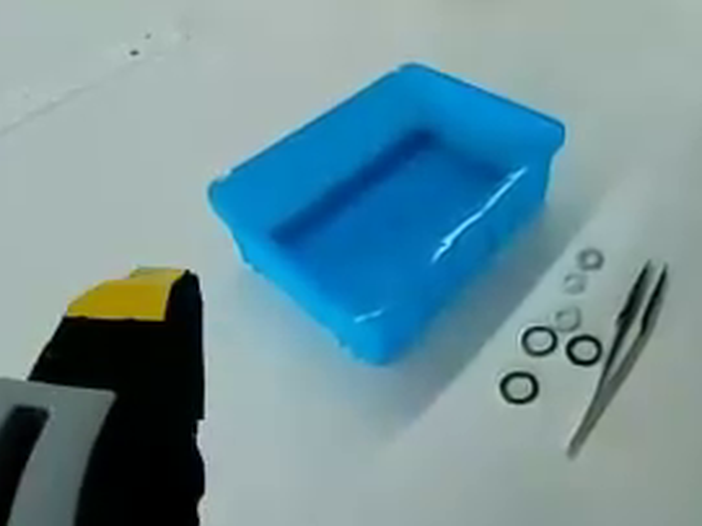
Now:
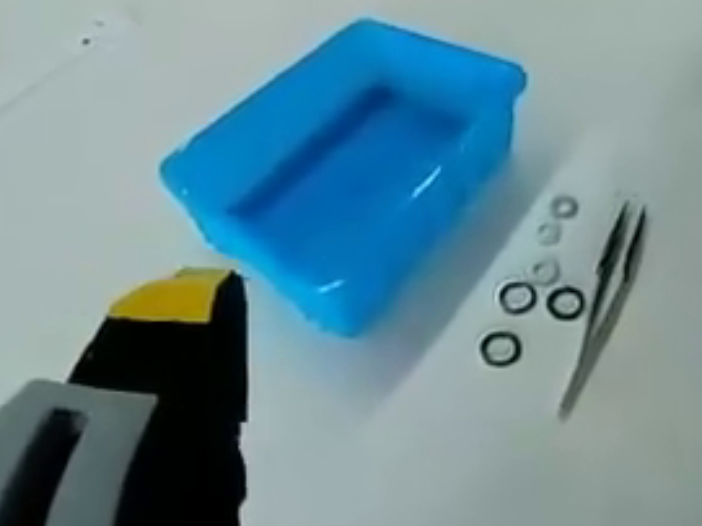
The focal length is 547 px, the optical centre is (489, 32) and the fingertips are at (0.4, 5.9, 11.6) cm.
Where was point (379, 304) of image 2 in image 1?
[411, 337]
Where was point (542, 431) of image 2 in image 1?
[553, 465]
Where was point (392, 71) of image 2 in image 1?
[436, 116]
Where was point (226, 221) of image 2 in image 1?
[267, 245]
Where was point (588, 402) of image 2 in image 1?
[598, 441]
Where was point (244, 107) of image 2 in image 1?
[293, 139]
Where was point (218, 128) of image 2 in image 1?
[267, 156]
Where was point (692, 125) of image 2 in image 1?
out of view
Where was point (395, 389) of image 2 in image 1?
[418, 417]
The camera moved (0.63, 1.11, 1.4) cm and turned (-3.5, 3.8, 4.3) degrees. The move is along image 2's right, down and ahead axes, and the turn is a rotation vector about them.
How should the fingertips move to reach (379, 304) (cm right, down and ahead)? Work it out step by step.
Same point in image 1: (411, 337)
Lens distortion: too large to triangulate
Depth ≈ 21.8 cm
Right of the camera ≈ -4.9 cm
Down from the camera ≈ 12.1 cm
Offset = (right, down, depth) − fingertips = (-4.9, 12.1, 21.8) − (0.4, 5.9, 11.6) = (-5.3, 6.2, 10.2) cm
Between the fingers? no
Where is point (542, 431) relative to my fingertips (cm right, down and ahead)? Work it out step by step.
Same point in image 1: (553, 465)
Lens distortion: too large to triangulate
Depth ≈ 17.3 cm
Right of the camera ≈ 2.1 cm
Down from the camera ≈ 15.7 cm
Offset = (right, down, depth) − fingertips = (2.1, 15.7, 17.3) − (0.4, 5.9, 11.6) = (1.7, 9.8, 5.7) cm
Between the fingers? no
